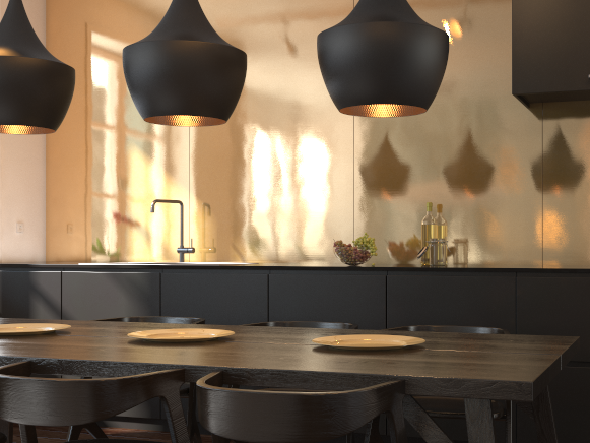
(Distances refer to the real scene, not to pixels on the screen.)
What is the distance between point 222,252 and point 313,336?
8.03 feet

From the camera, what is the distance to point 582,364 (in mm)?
3966

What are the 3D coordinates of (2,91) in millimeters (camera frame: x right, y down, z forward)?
(-993, -440, 3165)

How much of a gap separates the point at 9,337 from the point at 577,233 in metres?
2.90

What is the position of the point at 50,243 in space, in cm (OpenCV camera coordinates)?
(-158, 14, 598)

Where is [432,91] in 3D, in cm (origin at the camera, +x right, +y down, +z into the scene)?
(42, -39, 271)

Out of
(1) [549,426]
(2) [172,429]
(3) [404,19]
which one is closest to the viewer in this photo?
(2) [172,429]

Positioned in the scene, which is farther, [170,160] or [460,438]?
[170,160]

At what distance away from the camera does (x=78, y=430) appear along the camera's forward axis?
3.87 m

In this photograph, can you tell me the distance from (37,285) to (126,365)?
2854 millimetres

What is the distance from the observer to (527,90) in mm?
4302

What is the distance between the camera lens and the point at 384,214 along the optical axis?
5.07m

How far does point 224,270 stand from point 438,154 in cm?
134

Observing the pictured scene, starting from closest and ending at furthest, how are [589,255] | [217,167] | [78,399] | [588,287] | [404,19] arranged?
[78,399] < [404,19] < [588,287] < [589,255] < [217,167]

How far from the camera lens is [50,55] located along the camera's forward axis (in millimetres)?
3305

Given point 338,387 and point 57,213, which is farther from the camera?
point 57,213

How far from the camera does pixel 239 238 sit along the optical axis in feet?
17.8

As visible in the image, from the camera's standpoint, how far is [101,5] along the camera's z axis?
5866mm

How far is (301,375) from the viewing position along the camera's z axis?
88.9 inches

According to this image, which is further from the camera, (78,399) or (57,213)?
(57,213)

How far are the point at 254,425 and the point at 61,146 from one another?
4.31 metres

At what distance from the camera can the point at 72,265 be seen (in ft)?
16.6

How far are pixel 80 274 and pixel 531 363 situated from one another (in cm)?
323
